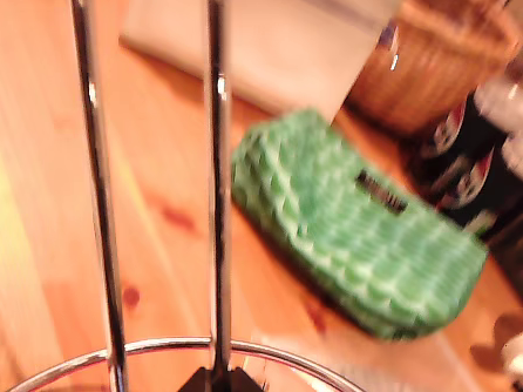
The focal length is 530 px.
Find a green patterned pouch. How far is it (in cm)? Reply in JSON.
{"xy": [398, 267], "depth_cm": 40.1}
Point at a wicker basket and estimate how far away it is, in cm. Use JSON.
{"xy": [455, 41], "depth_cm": 49.1}
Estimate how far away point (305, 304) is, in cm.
41.0
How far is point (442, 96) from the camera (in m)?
0.529
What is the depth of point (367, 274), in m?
0.388
